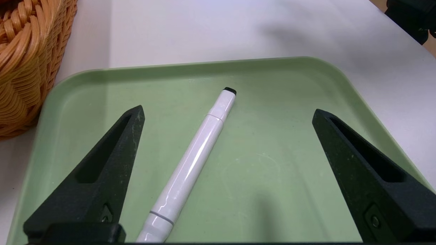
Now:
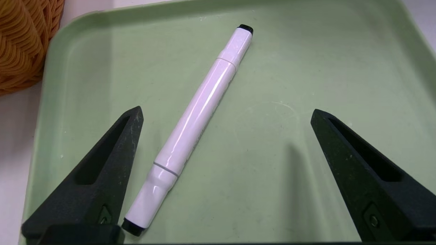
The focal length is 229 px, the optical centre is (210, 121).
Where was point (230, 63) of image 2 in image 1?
[218, 119]
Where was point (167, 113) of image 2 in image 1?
[160, 164]
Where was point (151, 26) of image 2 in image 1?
[145, 85]
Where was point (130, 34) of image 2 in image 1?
[125, 90]
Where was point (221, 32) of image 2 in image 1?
[207, 92]
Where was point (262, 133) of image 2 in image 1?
[248, 182]
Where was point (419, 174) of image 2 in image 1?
hidden
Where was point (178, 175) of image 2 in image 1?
[173, 223]
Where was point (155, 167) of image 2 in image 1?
[151, 216]
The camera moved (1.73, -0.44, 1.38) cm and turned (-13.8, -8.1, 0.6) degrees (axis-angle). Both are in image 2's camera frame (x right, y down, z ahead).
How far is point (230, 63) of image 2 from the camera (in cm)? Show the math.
Match in image 1: (218, 119)
Lens distortion: small
Corrected for the turn = (218, 119) rotated by (13.8, 8.1, -0.6) degrees = (251, 62)
Disparity in x = 251 - 230 = 21 px
Pixels from centre = 251 - 210 = 41 px
Depth = (focal length * move right - pixels from centre * move ahead) / disparity = (229 * 1.73 - 41 * 1.38) / 21 = (396.17 - 56.58) / 21 = 339.59 / 21 = 16.2 cm
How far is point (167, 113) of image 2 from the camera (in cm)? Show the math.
Match in image 1: (160, 164)
Lens distortion: small
Corrected for the turn = (160, 164) rotated by (13.8, 8.1, -0.6) degrees = (194, 108)
Disparity in x = 194 - 167 = 27 px
Pixels from centre = 194 - 210 = -16 px
Depth = (focal length * move right - pixels from centre * move ahead) / disparity = (229 * 1.73 - (-16) * 1.38) / 27 = (396.17 - (-22.08)) / 27 = 418.25 / 27 = 15.5 cm
